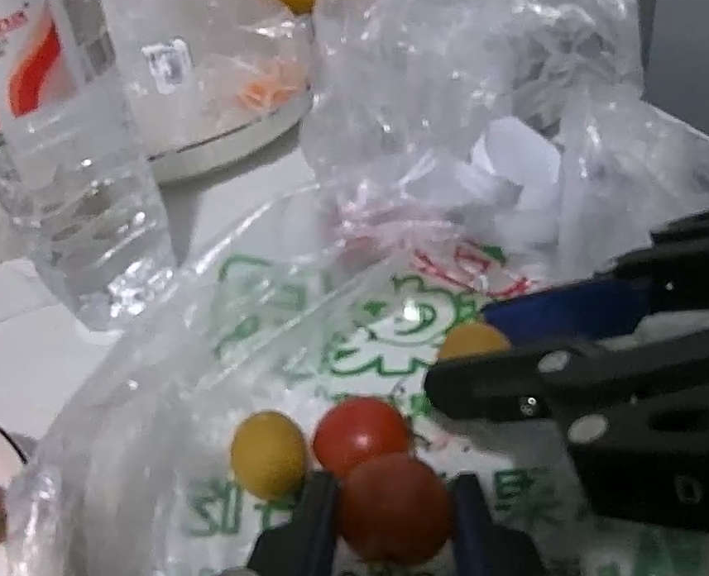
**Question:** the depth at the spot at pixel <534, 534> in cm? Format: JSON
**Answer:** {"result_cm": 12.9}

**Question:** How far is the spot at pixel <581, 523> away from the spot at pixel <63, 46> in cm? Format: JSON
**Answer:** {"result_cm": 23.3}

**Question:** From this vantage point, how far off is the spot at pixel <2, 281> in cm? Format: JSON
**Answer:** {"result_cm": 27.1}

